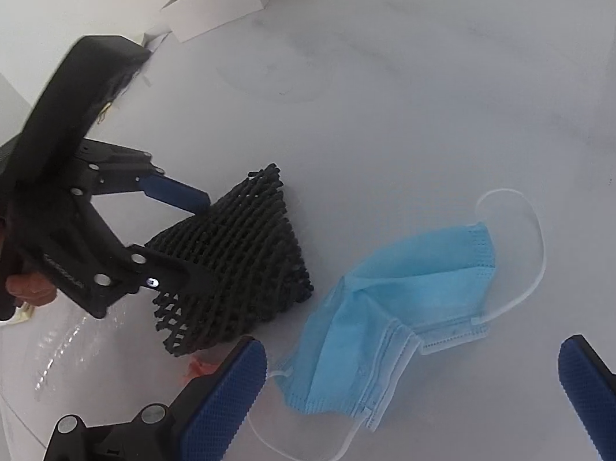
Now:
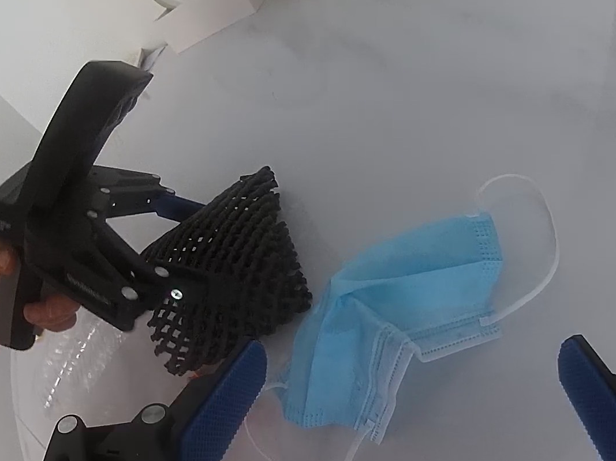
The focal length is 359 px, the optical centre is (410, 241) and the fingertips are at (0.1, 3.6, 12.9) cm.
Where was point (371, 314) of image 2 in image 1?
[380, 308]
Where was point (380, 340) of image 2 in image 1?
[388, 333]
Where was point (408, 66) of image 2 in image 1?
[413, 76]
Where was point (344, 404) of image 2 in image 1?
[345, 392]
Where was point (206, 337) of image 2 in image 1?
[209, 316]
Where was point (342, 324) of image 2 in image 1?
[352, 316]
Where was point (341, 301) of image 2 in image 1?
[353, 296]
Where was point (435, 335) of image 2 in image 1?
[432, 330]
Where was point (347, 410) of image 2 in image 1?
[347, 398]
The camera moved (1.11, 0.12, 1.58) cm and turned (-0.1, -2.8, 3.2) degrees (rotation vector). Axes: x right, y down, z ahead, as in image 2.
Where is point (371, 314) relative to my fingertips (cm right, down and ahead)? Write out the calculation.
Match in image 1: (380, 308)
Lens distortion: small
Corrected for the turn = (380, 308) rotated by (0.1, 2.8, -3.2) degrees = (401, 308)
Parallax in x = 401 - 371 = 30 px
Pixels from centre = 401 - 410 = -9 px
Depth = (focal length * move right - pixels from centre * move ahead) / parallax = (359 * 1.11 - (-9) * 1.58) / 30 = (398.49 - (-14.22)) / 30 = 412.71 / 30 = 13.8 cm
Right of the camera = (x - centre x) * depth / focal length = (371 - 410) * 13.8 / 359 = -1.5 cm
Down from the camera = (y - centre y) * depth / focal length = (314 - 241) * 13.8 / 359 = 2.8 cm
From the fingertips = (right, down, depth) - fingertips = (-1.5, 2.8, 13.8) - (0.1, 3.6, 12.9) = (-1.6, -0.8, 0.9) cm
If I closed now, would that point be between the fingertips? maybe
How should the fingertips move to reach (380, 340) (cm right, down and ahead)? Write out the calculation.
Match in image 1: (388, 333)
Lens distortion: small
Corrected for the turn = (388, 333) rotated by (0.1, 2.8, -3.2) degrees = (411, 333)
Parallax in x = 411 - 380 = 31 px
Pixels from centre = 411 - 410 = 1 px
Depth = (focal length * move right - pixels from centre * move ahead) / parallax = (359 * 1.11 - 1 * 1.58) / 31 = (398.49 - 1.58) / 31 = 396.91 / 31 = 12.8 cm
Right of the camera ~ -1.1 cm
Down from the camera ~ 3.7 cm
From the fingertips = (right, down, depth) - fingertips = (-1.1, 3.7, 12.8) - (0.1, 3.6, 12.9) = (-1.2, 0.1, -0.1) cm
If I closed now, would that point be between the fingertips? yes
